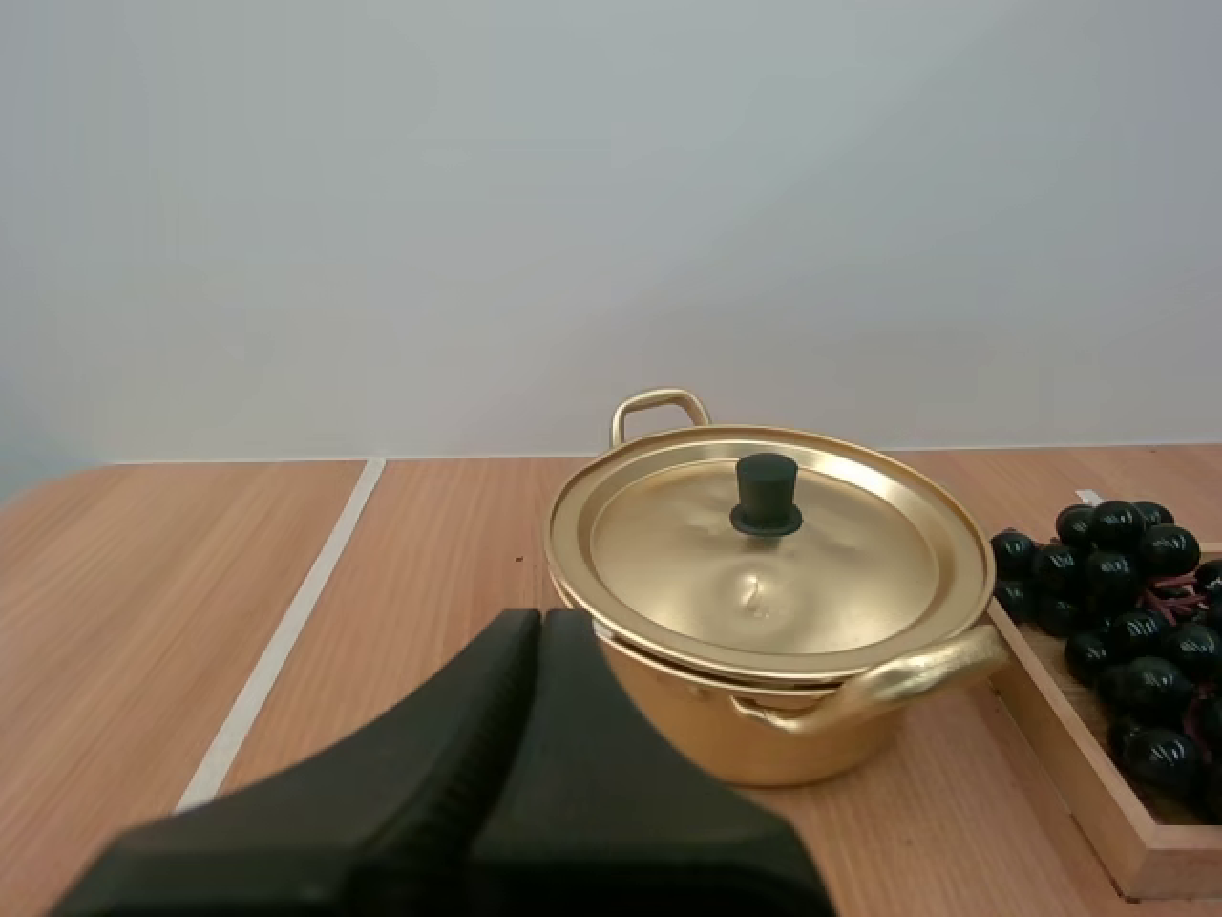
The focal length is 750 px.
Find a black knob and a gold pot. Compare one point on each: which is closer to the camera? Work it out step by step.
Black knob: pixel (766, 493), depth ≈ 27.9 cm
Gold pot: pixel (755, 723), depth ≈ 23.6 cm
Compare the depths: 23.6 < 27.9
Closer to the camera: gold pot
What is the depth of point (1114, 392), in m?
0.493
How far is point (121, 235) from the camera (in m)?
0.426
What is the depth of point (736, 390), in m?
0.487
